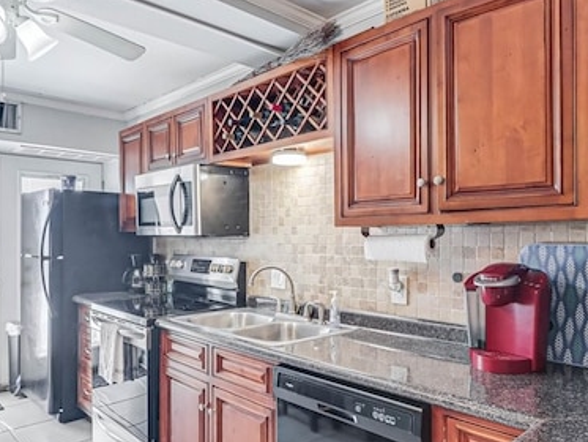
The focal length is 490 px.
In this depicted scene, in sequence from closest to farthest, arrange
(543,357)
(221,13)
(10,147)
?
(543,357) < (221,13) < (10,147)

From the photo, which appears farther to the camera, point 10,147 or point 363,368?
point 10,147

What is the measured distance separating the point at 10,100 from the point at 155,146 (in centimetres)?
138

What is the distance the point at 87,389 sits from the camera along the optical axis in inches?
136

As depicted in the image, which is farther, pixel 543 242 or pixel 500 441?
pixel 543 242

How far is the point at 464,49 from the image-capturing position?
176 cm

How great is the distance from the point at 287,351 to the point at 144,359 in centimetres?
108

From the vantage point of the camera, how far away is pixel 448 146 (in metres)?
1.79

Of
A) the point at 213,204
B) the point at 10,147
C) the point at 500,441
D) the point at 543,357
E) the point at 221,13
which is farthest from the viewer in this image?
the point at 10,147

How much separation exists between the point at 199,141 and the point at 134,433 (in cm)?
173

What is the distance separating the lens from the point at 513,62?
5.36 feet

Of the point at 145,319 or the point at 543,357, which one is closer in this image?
the point at 543,357

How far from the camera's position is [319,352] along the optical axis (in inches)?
75.0

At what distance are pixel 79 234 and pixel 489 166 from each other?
303 centimetres

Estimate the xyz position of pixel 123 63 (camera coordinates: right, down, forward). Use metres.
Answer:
(-1.13, -1.03, 3.29)

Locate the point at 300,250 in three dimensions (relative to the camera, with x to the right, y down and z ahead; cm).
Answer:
(3, 17, 281)

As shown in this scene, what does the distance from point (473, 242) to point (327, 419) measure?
0.94m

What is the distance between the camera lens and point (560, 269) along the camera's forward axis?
1814 mm

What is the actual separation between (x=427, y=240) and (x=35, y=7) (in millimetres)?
1960

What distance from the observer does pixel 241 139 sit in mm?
2739

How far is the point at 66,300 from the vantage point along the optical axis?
3.58 m

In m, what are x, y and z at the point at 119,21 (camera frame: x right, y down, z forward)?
(-0.85, -0.95, 2.41)

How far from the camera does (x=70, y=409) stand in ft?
11.6
